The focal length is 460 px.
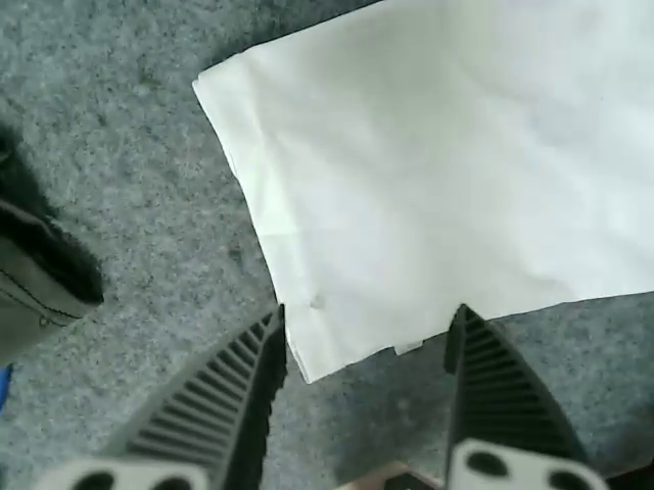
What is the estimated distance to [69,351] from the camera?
0.761 feet

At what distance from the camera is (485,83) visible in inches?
7.22

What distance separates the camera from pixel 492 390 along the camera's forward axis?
0.305 feet

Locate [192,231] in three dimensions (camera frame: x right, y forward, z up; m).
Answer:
(-0.055, 0.203, 0.005)

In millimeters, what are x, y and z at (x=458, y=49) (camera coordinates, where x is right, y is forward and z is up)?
(54, 179, 74)

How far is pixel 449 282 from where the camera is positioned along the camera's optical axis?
21.3 centimetres

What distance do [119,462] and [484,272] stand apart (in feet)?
0.584

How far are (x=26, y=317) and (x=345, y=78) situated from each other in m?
0.175

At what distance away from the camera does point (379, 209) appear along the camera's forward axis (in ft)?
0.662

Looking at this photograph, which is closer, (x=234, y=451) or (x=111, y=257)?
(x=234, y=451)

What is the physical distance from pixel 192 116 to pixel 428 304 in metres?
0.132

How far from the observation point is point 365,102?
187 mm

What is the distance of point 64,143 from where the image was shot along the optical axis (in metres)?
0.193

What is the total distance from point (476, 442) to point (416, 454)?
186 mm

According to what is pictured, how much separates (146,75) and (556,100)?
6.42 inches

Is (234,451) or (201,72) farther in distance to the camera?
(201,72)

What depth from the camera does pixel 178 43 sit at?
7.18 inches

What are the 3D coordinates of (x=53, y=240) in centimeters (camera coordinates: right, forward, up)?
(-11.6, 20.4, 0.1)

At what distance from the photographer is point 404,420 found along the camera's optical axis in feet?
0.775

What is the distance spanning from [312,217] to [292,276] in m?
0.028

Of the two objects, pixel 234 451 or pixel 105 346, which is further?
pixel 105 346
